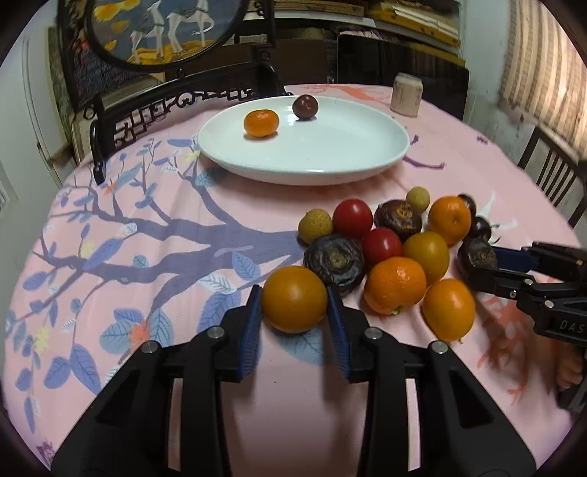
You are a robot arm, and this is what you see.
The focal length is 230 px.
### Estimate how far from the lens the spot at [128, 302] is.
13.0 centimetres.

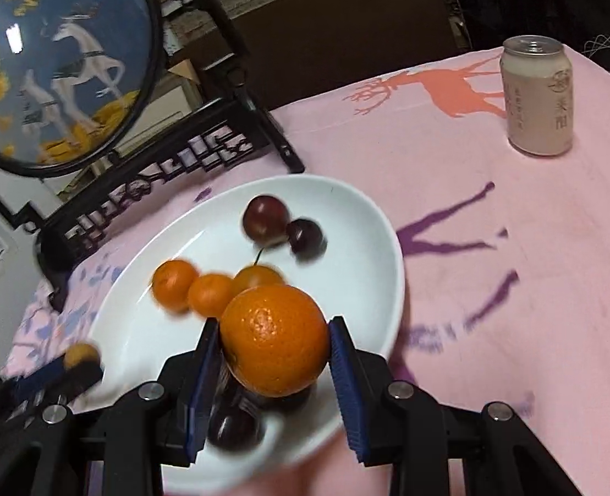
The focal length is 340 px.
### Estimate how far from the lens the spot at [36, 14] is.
21.6 centimetres.

